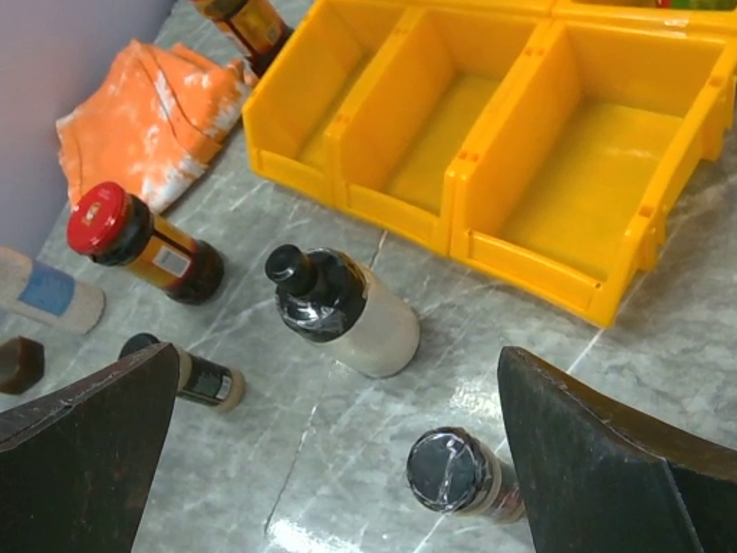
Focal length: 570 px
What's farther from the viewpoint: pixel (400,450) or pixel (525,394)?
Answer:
Pixel (400,450) is farther.
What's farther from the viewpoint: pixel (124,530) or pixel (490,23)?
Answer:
Pixel (490,23) is farther.
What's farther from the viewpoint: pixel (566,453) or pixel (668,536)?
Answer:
Pixel (566,453) is farther.
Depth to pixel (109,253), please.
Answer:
Roughly 46.1 cm.
